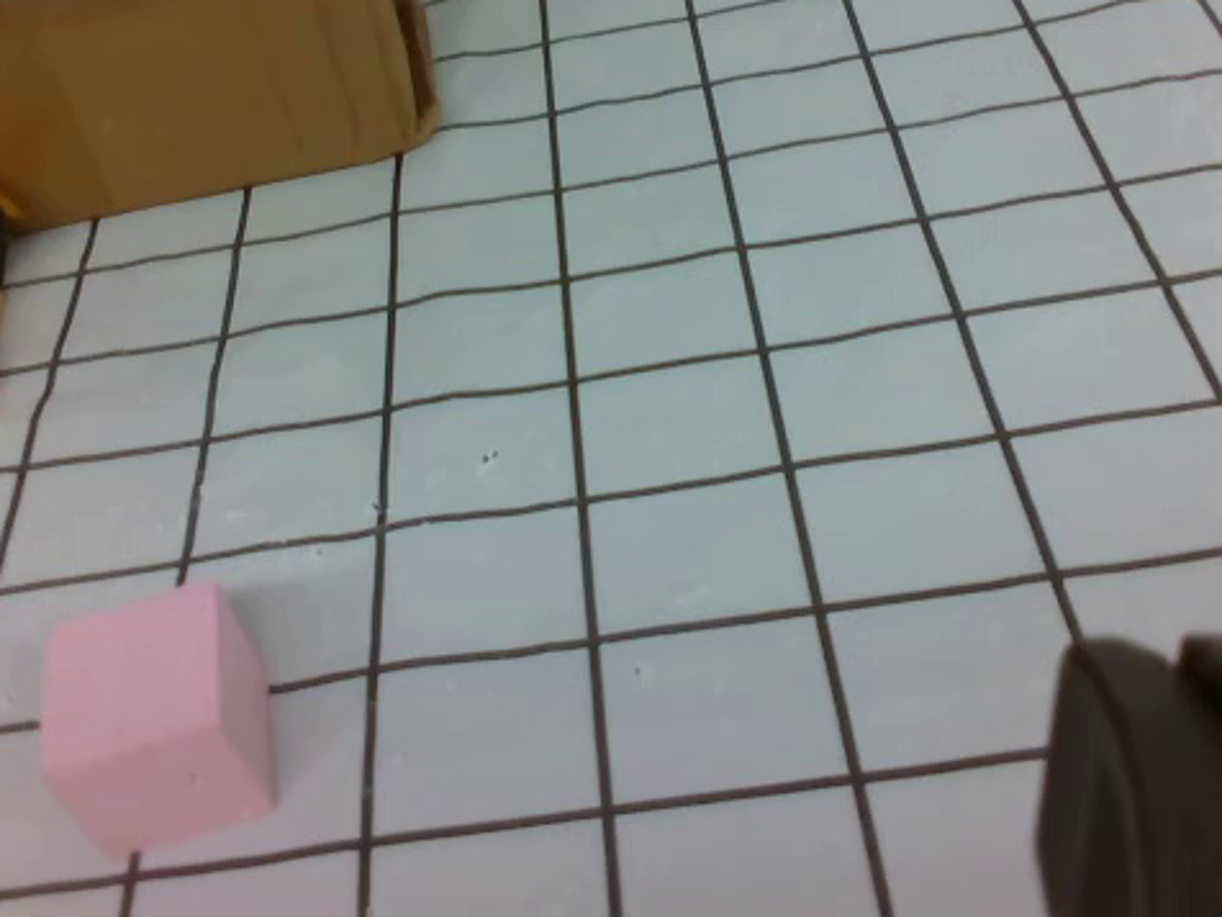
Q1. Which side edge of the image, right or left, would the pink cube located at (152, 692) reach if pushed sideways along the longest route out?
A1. right

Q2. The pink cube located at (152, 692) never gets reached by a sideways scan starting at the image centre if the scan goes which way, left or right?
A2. right

